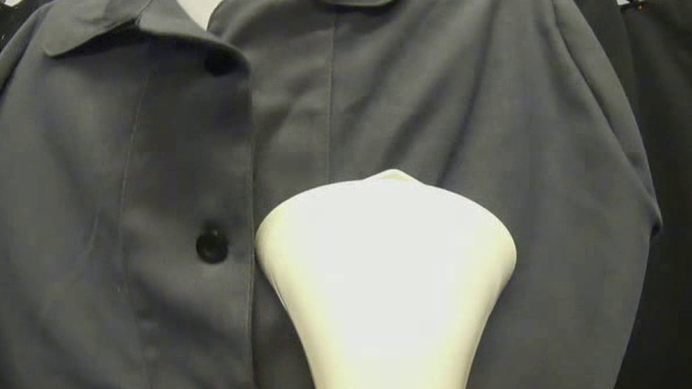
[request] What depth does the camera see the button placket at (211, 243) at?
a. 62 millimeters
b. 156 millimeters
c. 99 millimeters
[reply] b
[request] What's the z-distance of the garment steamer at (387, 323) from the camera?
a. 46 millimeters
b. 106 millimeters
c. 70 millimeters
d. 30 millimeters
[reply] b
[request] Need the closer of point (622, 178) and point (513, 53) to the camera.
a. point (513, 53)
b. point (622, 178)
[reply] b
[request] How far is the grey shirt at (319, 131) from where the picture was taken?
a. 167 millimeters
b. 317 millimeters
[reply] a
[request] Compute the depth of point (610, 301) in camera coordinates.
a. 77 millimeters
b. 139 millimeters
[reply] b
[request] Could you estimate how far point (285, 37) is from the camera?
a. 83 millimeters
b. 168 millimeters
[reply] b
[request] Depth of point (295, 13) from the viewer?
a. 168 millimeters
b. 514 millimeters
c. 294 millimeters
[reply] a
